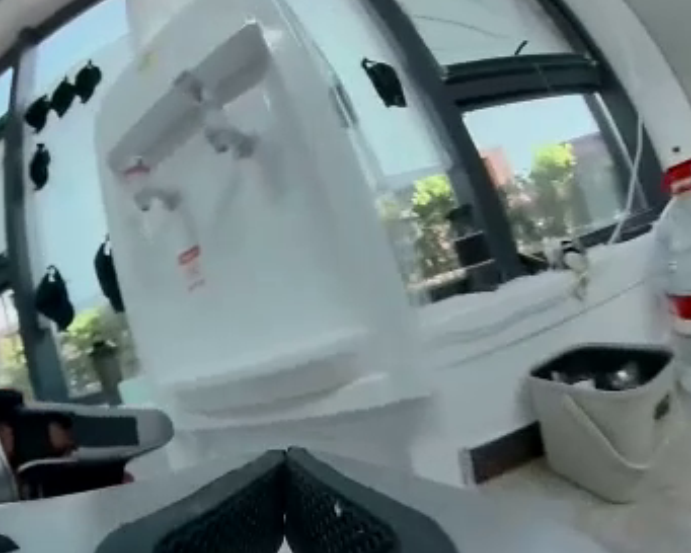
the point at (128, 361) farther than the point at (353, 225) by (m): 0.663
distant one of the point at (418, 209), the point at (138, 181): point at (418, 209)
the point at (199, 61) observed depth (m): 0.249
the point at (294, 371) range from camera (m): 0.207
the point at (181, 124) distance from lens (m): 0.291
